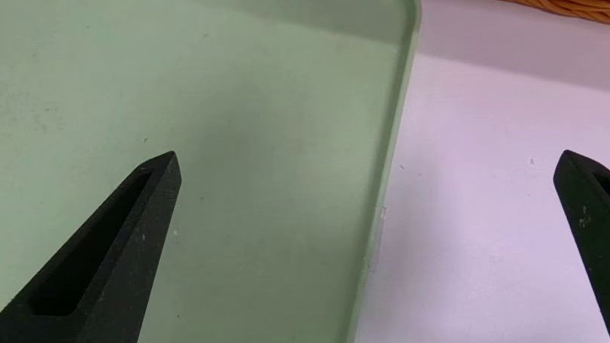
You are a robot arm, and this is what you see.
**Question:** Report the point-to-point distance between the tray at (259, 177) and point (590, 47). Roughly is fine.
**Answer:** 18 cm.

**Question:** Tell me the distance between the camera and the tray at (259, 177). Roughly is fine.
**Answer:** 23 cm.

**Question:** What depth does the camera see point (414, 141) at? Roughly is fine.
**Answer:** 23 cm.

**Question:** What's the distance from my viewpoint to point (171, 116)? Roughly is fine.
**Answer:** 24 cm.

**Question:** Which is farther away in this picture, point (590, 47) or point (408, 255)?
**Answer:** Point (590, 47).

**Question:** What distance is point (75, 66) from the camera at? Roughly is fine.
**Answer:** 25 cm.

